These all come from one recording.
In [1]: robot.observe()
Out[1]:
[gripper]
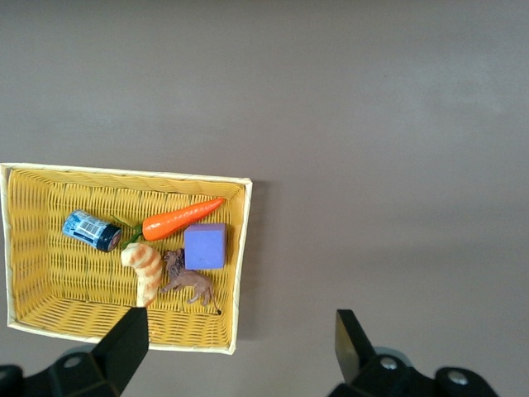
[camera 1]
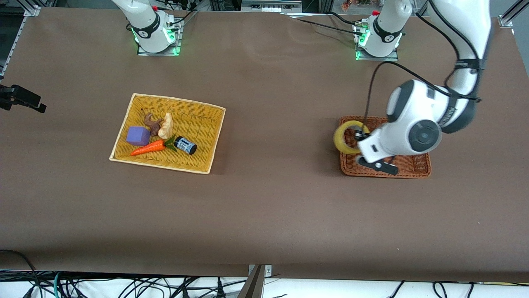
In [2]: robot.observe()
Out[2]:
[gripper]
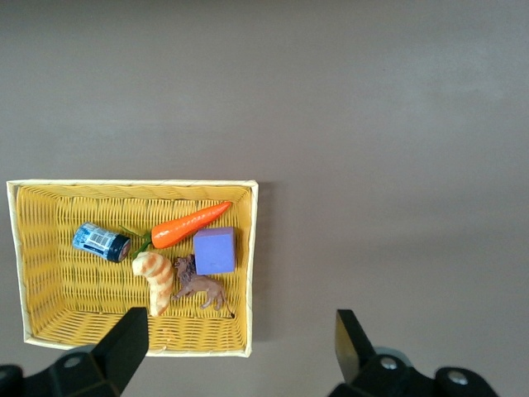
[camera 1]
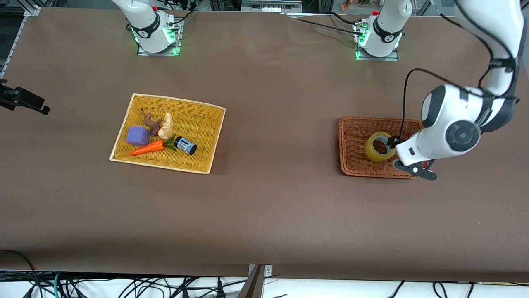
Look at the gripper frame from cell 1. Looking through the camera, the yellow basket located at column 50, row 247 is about 57.0 cm away.
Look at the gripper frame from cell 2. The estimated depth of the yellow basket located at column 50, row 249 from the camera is 55.9 cm.
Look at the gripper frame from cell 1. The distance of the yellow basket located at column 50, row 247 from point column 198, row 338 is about 31.6 cm.
